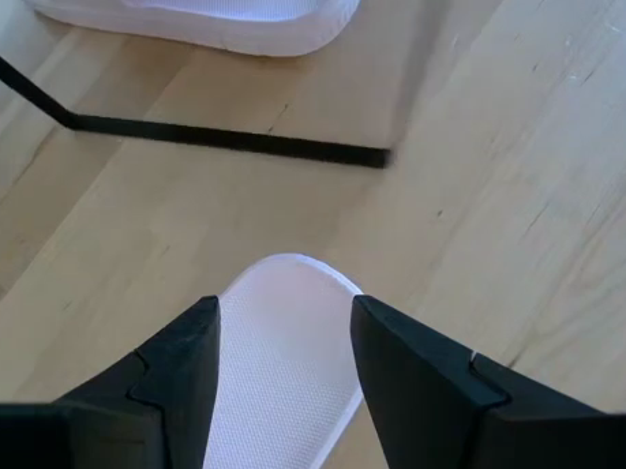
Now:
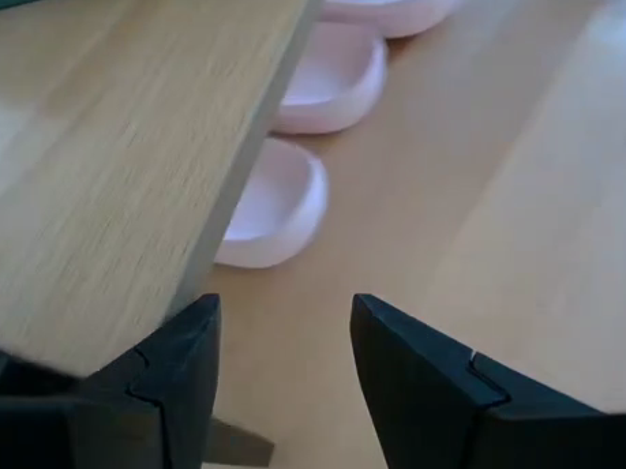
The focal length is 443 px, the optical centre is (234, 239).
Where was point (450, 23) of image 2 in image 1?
out of view
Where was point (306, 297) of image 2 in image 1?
[343, 83]
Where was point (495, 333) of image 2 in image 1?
[516, 107]
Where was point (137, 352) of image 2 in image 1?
on the gripper
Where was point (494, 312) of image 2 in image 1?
[517, 90]
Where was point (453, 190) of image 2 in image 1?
out of view
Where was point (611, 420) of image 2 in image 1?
on the gripper
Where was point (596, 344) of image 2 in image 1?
[605, 113]
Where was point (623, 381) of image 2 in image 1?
[623, 141]
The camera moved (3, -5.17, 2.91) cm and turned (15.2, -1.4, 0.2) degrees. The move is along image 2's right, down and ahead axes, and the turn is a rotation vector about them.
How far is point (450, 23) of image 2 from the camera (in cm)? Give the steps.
In image 1: out of view, so can't triangulate
Estimated depth ~ 31.1 cm
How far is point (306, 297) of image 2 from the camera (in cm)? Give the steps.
In image 1: (343, 83)
Lens distortion: small
Without the rotation = (343, 83) rotated by (-15.2, 1.4, -0.2) degrees = (348, 206)
Parallax in y = 206 - 297 = -91 px
Pixels from centre = 206 - 239 = -33 px
Depth = (focal length * move down - pixels from centre * move ahead) / parallax = (443 * (-5.17) - (-33) * 2.91) / (-91) = (-2290.31 - (-96.03)) / (-91) = -2194.28 / (-91) = 24.1 cm
